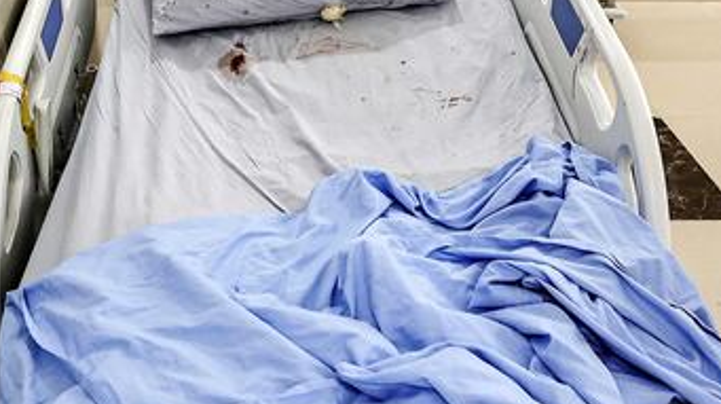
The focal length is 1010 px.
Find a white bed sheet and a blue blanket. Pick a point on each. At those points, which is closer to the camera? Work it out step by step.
White bed sheet: at (292, 111), depth ~ 173.6 cm
Blue blanket: at (322, 381), depth ~ 109.9 cm
Compare the depths: 109.9 < 173.6
Closer: blue blanket
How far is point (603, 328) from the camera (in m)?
1.13
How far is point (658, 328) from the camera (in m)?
1.18
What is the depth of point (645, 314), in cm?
118.0
